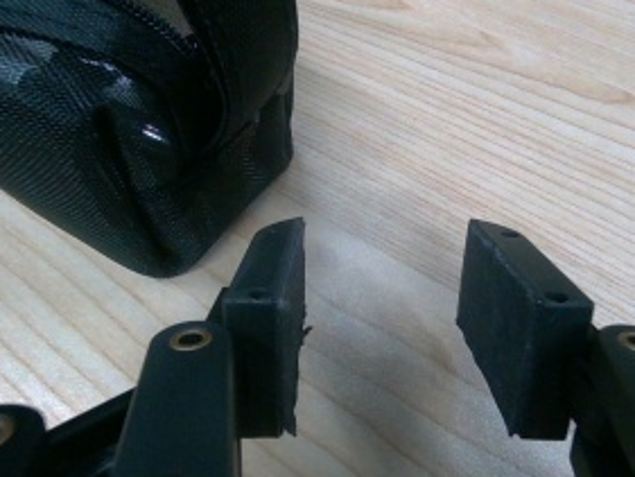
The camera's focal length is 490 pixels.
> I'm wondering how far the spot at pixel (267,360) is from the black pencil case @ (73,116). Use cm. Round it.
5 cm.
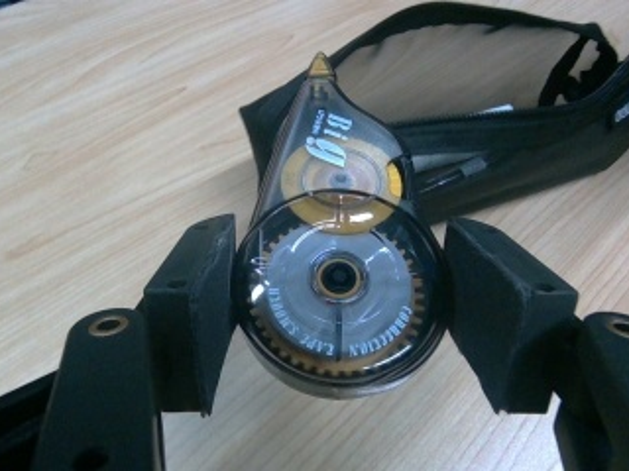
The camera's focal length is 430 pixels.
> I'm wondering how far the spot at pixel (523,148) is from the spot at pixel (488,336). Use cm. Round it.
15 cm.
